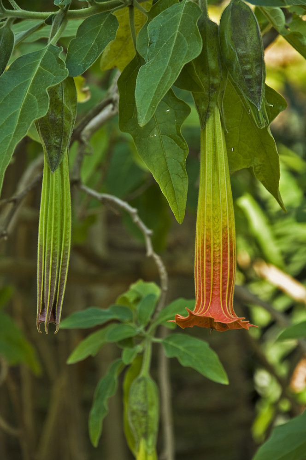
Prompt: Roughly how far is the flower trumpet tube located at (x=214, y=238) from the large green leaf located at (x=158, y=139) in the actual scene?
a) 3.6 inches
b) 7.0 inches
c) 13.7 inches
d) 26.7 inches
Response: a)

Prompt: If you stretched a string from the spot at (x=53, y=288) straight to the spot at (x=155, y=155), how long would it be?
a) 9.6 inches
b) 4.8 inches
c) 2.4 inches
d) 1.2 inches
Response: b)

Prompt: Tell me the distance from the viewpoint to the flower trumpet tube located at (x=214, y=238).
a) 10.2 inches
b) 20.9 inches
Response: b)

